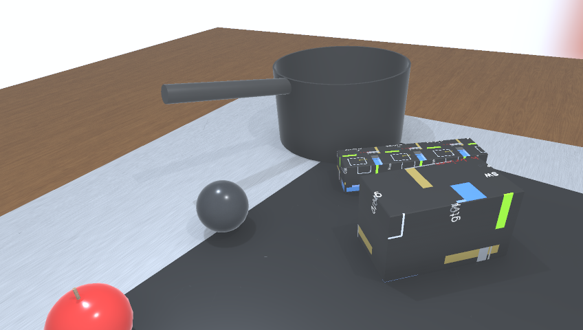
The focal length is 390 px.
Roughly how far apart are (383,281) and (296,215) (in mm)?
132

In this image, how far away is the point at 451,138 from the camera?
0.605 meters

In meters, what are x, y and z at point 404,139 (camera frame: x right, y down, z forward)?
(0.175, -0.040, 0.611)

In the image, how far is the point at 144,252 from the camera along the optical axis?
0.417 m

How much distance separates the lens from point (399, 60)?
60.5 centimetres

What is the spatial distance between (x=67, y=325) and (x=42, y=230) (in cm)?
22.9

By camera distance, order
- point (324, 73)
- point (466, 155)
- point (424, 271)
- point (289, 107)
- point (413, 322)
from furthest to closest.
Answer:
1. point (324, 73)
2. point (289, 107)
3. point (466, 155)
4. point (424, 271)
5. point (413, 322)

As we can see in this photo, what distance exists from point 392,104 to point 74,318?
1.409ft

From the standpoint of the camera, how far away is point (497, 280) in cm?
35.7

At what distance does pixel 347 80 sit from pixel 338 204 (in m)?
0.296

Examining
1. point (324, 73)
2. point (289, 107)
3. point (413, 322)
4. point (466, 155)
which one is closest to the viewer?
point (413, 322)

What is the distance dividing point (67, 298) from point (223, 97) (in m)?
0.269

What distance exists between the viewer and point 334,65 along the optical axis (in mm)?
679

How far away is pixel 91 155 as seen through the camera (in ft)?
8.501

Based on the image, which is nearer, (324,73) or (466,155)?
(466,155)

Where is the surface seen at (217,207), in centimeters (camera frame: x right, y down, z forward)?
(-7.5, 4.3, 40.3)

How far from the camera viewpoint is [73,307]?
0.285 metres

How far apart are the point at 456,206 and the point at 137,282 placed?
0.302 meters

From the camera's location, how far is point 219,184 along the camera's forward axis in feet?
1.365

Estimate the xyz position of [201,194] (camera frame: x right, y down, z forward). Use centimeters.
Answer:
(-9.6, 3.1, 41.7)

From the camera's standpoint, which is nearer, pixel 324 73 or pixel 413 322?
pixel 413 322

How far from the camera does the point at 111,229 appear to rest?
1.493ft
